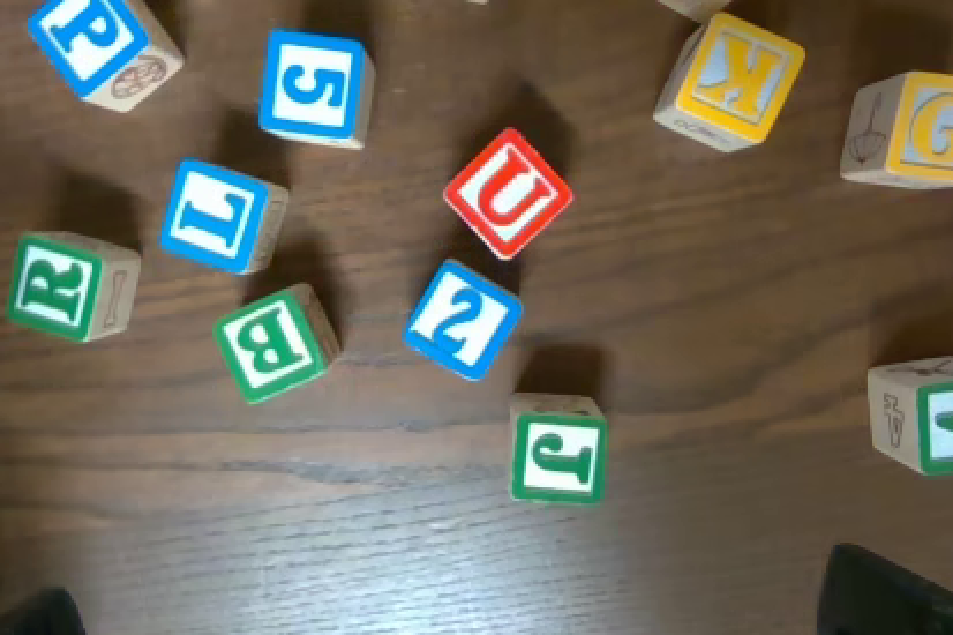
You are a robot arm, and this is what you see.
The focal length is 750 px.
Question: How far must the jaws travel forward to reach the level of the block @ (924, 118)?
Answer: approximately 16.2cm

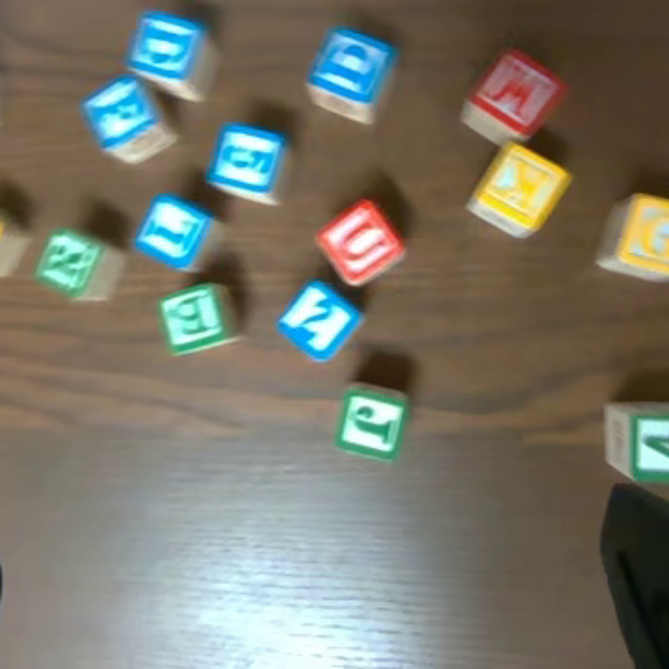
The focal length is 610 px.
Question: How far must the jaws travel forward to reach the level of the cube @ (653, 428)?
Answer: approximately 15.3cm

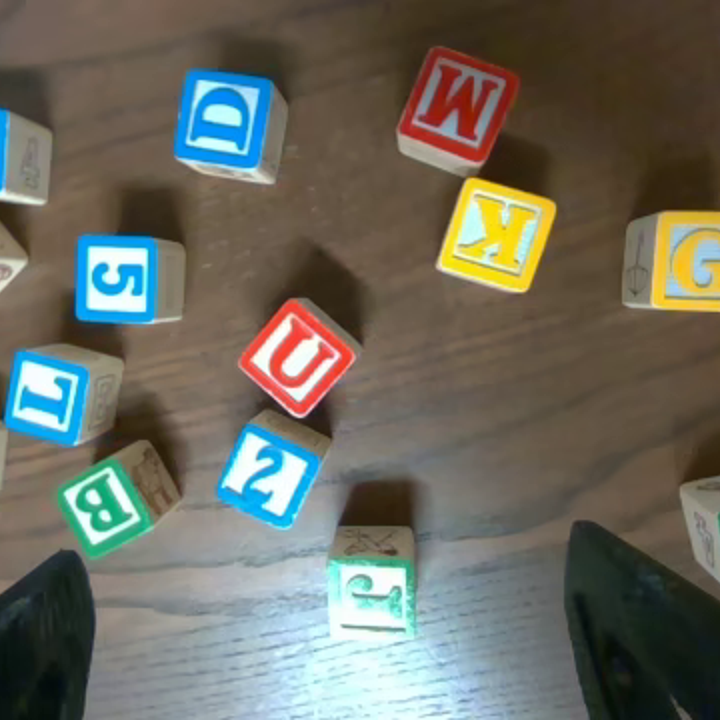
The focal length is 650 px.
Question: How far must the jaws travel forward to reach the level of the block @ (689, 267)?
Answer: approximately 12.2cm

